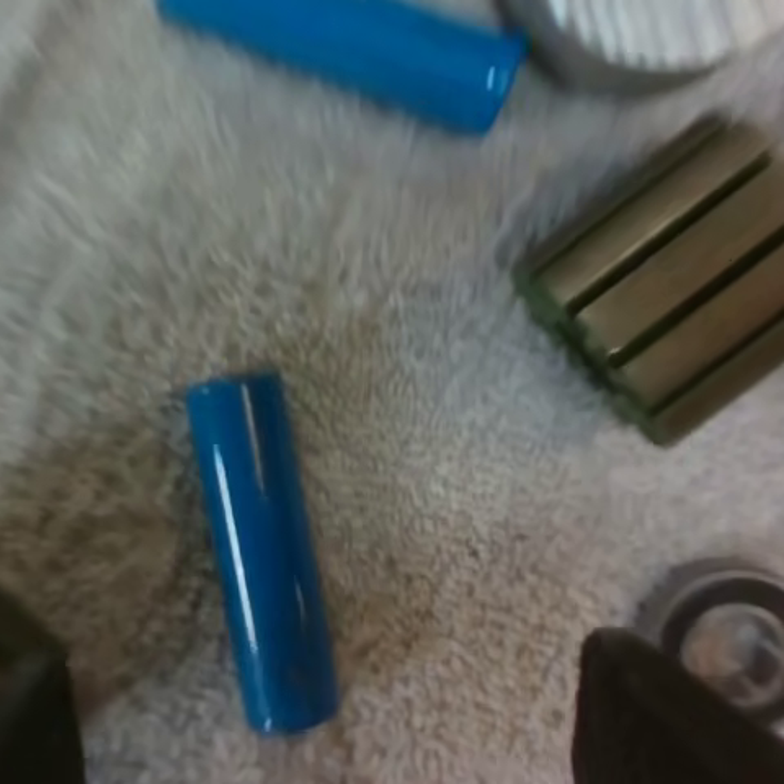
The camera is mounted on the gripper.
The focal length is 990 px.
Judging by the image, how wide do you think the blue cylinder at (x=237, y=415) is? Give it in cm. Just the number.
1.6
